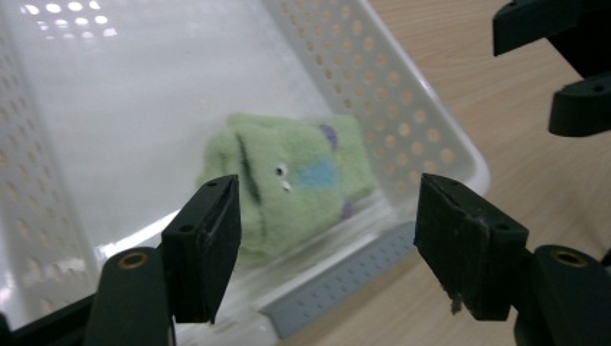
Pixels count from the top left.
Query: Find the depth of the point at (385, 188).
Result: Around 0.241 meters.
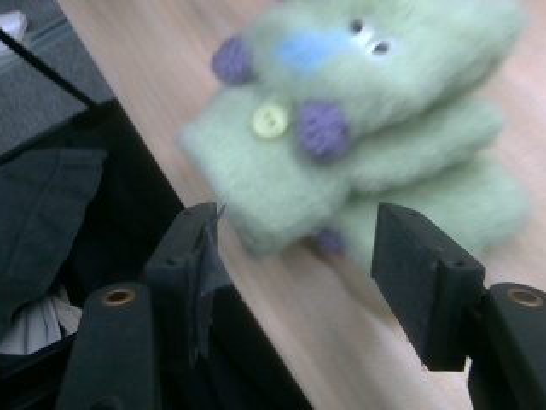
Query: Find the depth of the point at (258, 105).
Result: Around 0.121 meters.
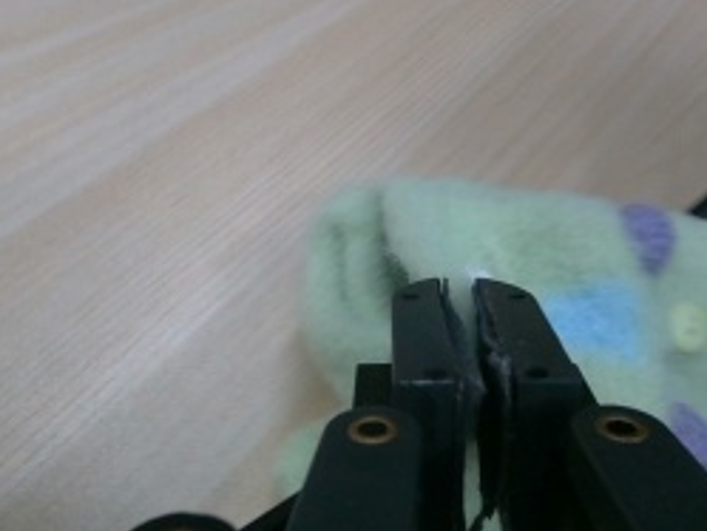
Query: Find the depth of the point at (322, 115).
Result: Around 0.202 meters.
